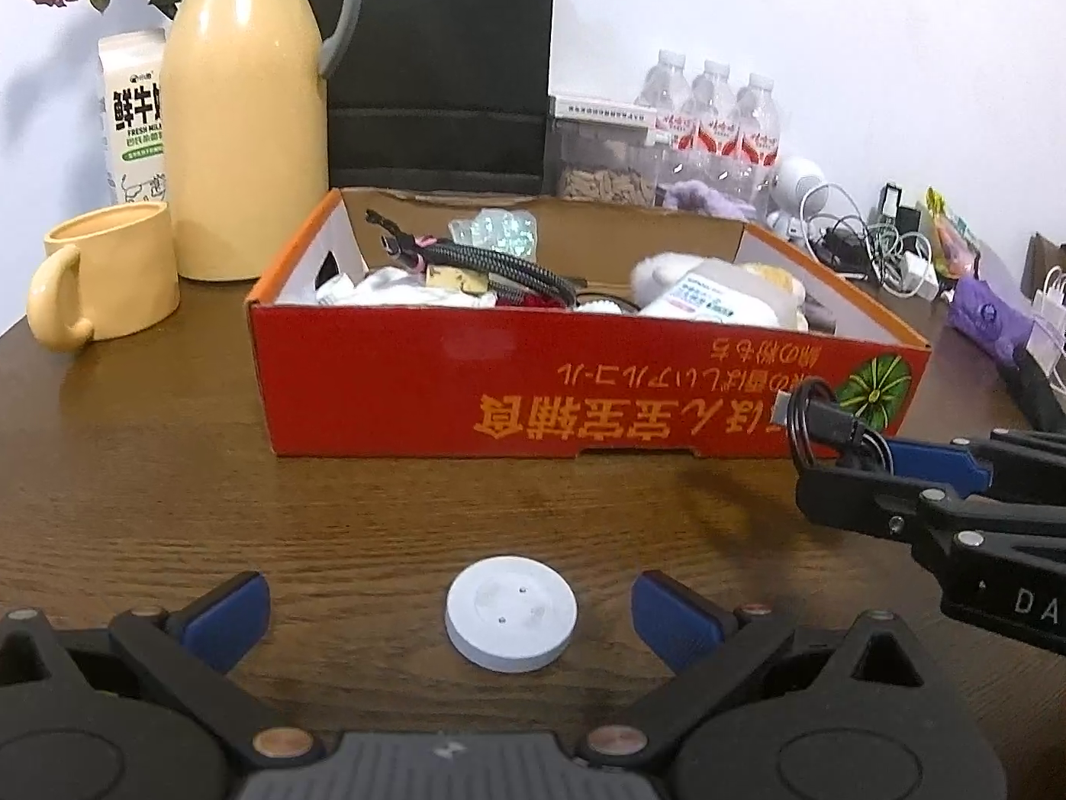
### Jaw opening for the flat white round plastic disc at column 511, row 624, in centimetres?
About 4.2 cm.

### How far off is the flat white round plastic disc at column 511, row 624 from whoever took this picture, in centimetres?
About 16.7 cm.

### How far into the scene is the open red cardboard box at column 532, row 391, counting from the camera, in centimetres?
About 22.5 cm.

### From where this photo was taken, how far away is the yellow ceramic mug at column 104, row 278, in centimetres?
About 31.7 cm.

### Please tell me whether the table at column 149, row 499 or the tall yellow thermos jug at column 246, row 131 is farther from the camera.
The tall yellow thermos jug.

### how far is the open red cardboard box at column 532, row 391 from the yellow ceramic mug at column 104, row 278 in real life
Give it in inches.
About 11.5 in.

